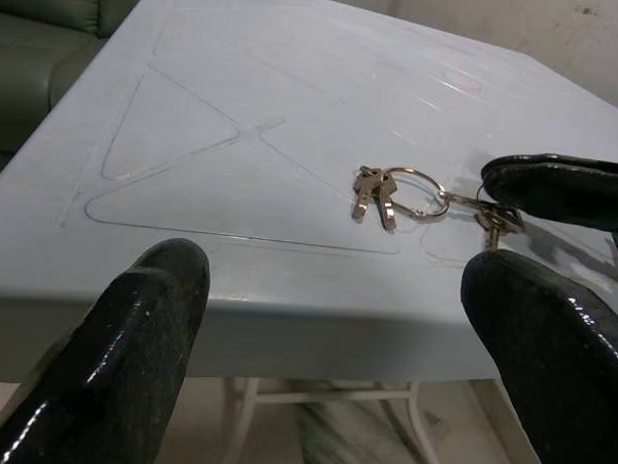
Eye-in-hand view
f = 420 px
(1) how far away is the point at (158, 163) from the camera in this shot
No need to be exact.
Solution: 20 cm
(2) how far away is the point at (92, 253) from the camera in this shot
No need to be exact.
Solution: 14 cm
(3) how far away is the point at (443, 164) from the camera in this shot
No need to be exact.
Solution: 29 cm
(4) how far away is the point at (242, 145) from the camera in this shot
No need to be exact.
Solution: 24 cm
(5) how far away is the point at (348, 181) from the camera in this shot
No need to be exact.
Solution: 24 cm
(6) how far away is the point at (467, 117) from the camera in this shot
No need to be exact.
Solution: 40 cm
